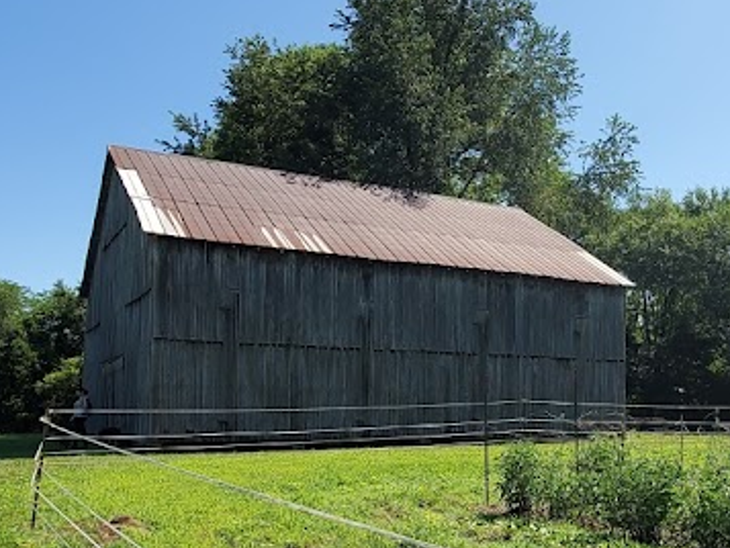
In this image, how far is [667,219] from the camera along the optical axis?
46243 mm

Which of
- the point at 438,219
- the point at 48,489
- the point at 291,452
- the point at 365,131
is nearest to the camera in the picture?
the point at 48,489

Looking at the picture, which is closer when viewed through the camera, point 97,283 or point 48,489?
point 48,489

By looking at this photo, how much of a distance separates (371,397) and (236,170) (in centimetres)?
888

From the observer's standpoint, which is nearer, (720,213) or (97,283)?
(97,283)

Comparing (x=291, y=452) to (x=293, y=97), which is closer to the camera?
(x=291, y=452)

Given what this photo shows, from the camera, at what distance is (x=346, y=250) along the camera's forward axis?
24.8 metres

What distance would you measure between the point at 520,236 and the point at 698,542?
76.7 ft

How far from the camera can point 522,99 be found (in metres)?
45.1

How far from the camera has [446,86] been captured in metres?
42.4

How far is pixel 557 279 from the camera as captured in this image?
90.9 feet

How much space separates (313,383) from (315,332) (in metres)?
1.42

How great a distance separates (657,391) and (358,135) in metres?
21.5

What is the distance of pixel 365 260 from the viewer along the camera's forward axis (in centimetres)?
2497

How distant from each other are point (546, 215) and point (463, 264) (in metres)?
20.7

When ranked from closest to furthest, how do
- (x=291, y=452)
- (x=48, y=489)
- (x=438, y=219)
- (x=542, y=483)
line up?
(x=542, y=483), (x=48, y=489), (x=291, y=452), (x=438, y=219)

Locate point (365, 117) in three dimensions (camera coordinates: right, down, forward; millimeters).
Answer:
(238, -7354, 41703)

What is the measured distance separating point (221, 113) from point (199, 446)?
92.6ft

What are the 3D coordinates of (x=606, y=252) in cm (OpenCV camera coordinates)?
(1407, -122, 4851)

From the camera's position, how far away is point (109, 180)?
28367 millimetres

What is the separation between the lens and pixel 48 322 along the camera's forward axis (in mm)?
42960

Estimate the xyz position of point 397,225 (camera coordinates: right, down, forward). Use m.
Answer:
(1.20, -1.52, 28.05)

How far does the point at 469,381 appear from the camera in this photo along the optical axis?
26.1 m
